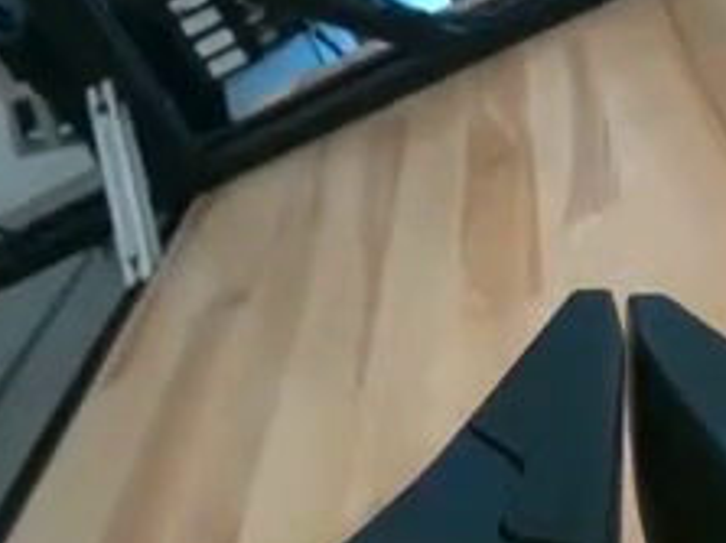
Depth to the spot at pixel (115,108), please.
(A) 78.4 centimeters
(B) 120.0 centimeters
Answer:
A
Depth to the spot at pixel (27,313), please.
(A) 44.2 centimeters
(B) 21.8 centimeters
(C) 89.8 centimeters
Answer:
C
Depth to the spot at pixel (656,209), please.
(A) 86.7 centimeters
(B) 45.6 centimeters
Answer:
B
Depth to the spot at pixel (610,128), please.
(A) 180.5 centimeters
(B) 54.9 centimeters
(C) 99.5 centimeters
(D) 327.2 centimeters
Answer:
B
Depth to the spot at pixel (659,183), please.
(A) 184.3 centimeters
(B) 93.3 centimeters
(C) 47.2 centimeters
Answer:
C
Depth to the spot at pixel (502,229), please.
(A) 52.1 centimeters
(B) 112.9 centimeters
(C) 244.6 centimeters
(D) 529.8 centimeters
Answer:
A
